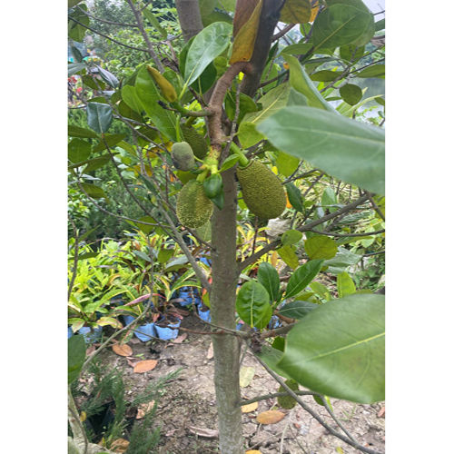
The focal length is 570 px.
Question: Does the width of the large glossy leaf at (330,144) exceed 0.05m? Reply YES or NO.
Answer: YES

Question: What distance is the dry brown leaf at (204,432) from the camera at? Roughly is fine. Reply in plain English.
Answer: By my estimate, the dry brown leaf at (204,432) is 2.3m from the camera.

